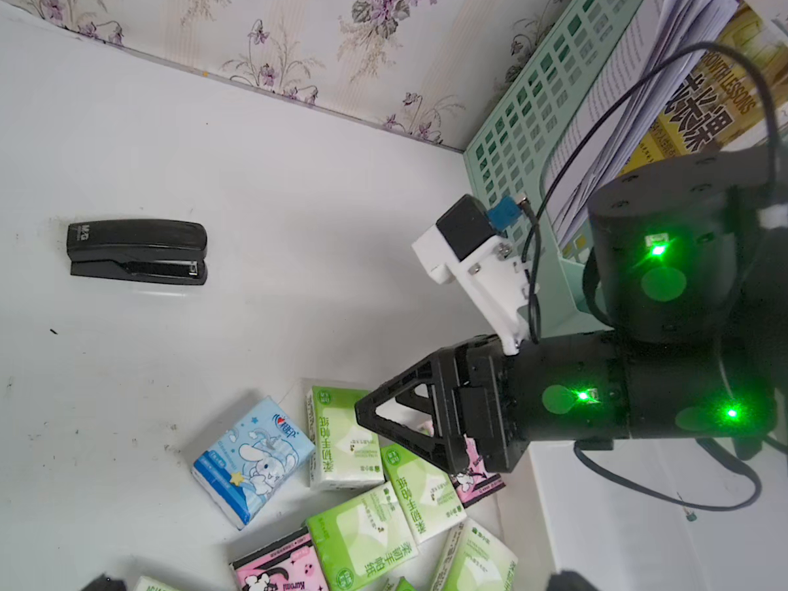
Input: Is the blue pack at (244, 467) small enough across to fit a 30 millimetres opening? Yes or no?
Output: No.
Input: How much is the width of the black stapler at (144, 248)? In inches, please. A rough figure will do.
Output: About 2 inches.
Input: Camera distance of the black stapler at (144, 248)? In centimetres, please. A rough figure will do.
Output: About 34 centimetres.
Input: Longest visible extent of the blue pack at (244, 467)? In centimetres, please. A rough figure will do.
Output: About 7 centimetres.
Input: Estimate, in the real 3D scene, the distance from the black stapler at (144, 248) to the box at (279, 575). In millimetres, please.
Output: About 245 millimetres.
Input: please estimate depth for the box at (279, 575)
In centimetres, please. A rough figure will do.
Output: About 28 centimetres.
